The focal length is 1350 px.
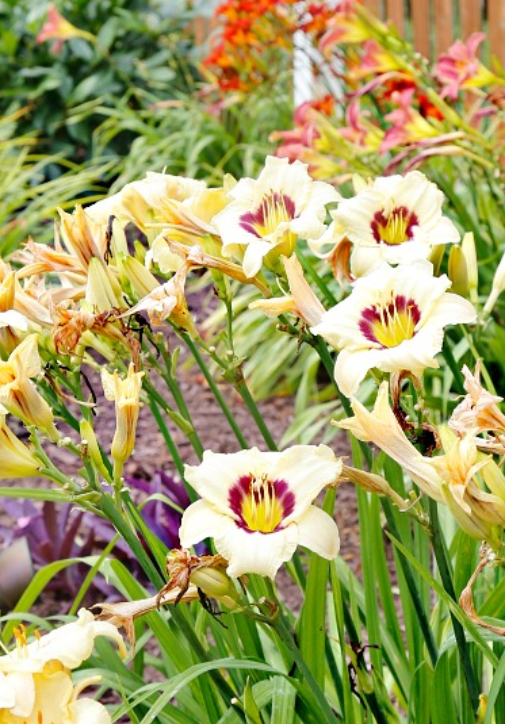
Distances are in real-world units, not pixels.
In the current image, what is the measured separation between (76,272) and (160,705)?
395mm

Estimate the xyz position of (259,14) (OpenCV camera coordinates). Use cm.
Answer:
(2, -88, 336)

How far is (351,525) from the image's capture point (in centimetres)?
252

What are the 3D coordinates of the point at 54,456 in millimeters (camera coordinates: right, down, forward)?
(-405, 192, 2840)

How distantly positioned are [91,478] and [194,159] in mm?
2471

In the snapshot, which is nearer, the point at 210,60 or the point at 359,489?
the point at 359,489

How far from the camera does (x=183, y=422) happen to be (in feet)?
4.17

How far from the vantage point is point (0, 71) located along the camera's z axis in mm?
4577

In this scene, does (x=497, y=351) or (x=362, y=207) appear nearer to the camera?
(x=362, y=207)

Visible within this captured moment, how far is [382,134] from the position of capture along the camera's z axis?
260 centimetres

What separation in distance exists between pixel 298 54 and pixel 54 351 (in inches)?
117

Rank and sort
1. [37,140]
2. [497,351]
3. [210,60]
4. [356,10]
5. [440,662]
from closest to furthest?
[440,662]
[497,351]
[356,10]
[210,60]
[37,140]

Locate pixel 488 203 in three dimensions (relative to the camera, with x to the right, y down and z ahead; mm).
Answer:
(441, -296, 2502)

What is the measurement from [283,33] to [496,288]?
7.51 ft

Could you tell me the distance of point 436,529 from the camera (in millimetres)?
1100

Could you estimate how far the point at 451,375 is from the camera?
209 centimetres

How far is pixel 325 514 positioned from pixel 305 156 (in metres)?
1.57

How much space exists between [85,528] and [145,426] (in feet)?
2.40

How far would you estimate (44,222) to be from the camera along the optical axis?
3.83m

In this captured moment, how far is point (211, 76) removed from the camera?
3937mm

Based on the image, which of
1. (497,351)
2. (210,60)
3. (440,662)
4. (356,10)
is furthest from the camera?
(210,60)

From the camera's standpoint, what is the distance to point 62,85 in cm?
447

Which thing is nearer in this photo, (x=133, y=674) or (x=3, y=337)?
(x=3, y=337)
